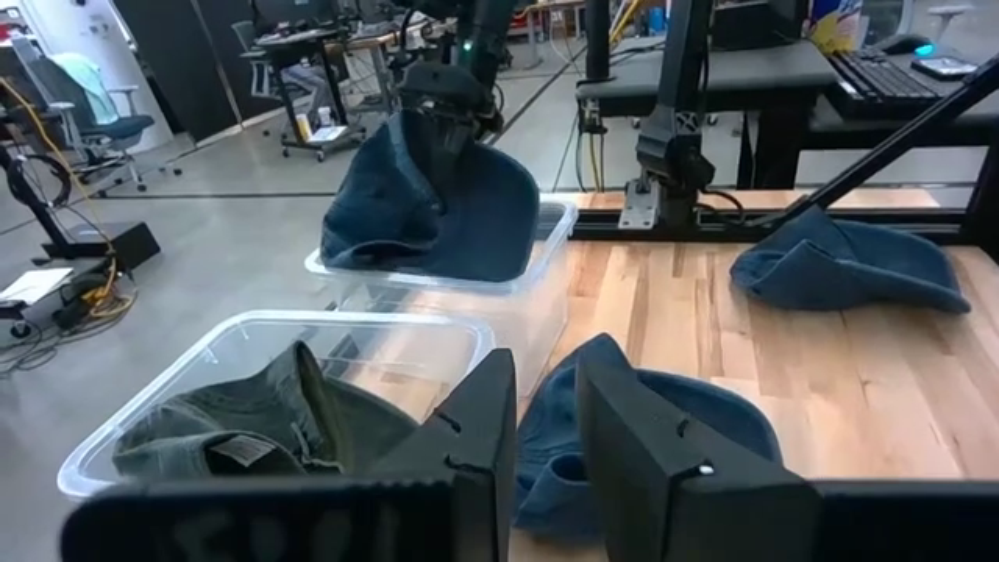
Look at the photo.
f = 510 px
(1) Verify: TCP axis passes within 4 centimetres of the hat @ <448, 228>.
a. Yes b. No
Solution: b
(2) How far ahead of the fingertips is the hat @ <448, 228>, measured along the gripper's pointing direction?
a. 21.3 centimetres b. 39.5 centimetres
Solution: b
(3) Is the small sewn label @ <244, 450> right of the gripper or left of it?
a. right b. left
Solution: b
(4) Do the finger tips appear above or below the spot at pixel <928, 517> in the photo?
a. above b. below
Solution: a
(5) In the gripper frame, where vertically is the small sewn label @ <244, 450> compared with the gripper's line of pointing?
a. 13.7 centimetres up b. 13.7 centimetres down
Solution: b
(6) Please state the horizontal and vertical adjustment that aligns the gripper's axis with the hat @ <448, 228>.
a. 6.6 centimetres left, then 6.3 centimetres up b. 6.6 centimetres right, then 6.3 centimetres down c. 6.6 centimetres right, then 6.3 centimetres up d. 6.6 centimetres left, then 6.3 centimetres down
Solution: d
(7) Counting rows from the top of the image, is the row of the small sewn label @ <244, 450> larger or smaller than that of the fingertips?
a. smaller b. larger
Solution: b
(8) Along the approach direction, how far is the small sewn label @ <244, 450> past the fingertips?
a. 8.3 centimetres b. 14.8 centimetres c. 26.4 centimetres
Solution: b
